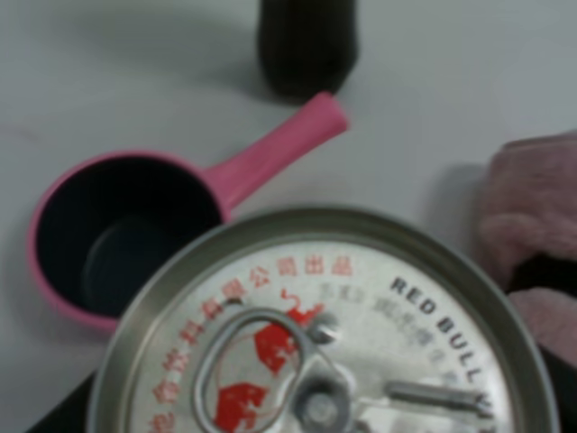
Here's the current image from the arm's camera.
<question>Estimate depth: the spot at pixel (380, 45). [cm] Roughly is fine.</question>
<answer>39 cm from the camera.</answer>
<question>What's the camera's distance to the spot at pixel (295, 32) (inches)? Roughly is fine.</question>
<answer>It's roughly 12 in from the lens.</answer>
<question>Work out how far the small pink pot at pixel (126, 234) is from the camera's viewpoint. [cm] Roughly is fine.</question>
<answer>The depth is 30 cm.</answer>
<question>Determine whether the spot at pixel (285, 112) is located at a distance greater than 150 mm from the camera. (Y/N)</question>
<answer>Y</answer>
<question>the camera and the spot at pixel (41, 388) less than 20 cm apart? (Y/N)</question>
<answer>N</answer>
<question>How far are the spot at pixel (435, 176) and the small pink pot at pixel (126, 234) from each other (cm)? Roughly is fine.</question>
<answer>Approximately 19 cm.</answer>
